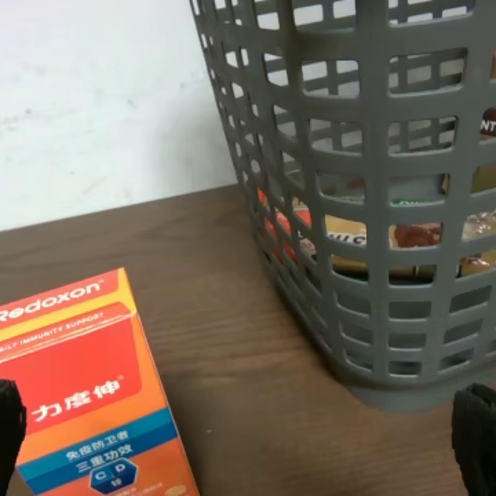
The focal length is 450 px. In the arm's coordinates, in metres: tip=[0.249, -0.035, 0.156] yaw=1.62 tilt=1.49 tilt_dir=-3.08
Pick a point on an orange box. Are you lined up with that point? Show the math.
Orange box: at (59, 342)
Going straight down, the gripper lands: below the picture
Gap right in the picture ≈ -0.072 m
Gap up in the picture ≈ 0.062 m
Picture right, in the arm's axes = (cos(yaw), sin(yaw)) = (cos(1.62), sin(1.62)) = (-0.049, 0.999)
Picture up, in the arm's axes = (-sin(yaw), cos(yaw)) = (-0.999, -0.049)
Move = gap right · picture right + gap up · picture up = -0.072 · (-0.049, 0.999) + 0.062 · (-0.999, -0.049) = (-0.058, -0.075) m
Goal = tip + move = (0.249, -0.035) + (-0.058, -0.075) = (0.191, -0.110) m
Length of the move = √((-0.058)² + (-0.075)²) = 0.095 m
Lined up (within 0.02 m)? 0.095 ≥ 0.02, so no
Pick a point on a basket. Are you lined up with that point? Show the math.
Basket: at (448, 171)
Going straight down, the gripper lands: below the picture
Gap right in the picture ≈ 0.082 m
Gap up in the picture ≈ 0.096 m
Picture right, in the arm's axes = (cos(yaw), sin(yaw)) = (cos(1.62), sin(1.62)) = (-0.049, 0.999)
Picture up, in the arm's axes = (-sin(yaw), cos(yaw)) = (-0.999, -0.049)
Move = gap right · picture right + gap up · picture up = 0.082 · (-0.049, 0.999) + 0.096 · (-0.999, -0.049) = (-0.100, 0.077) m
Goal = tip + move = (0.249, -0.035) + (-0.100, 0.077) = (0.149, 0.042) m
Length of the move = √((-0.100)² + 0.077²) = 0.126 m
Lined up (within 0.02 m)? 0.126 ≥ 0.02, so no
